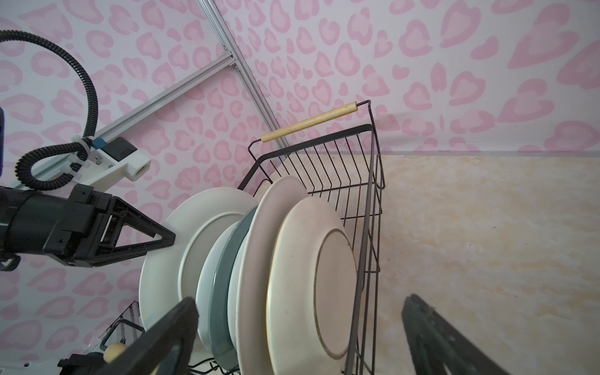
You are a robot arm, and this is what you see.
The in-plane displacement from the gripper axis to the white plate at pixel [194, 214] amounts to 152 mm left and 86 mm down.
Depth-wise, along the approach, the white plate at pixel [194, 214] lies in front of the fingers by 205 mm.
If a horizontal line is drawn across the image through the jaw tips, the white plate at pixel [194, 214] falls above it.
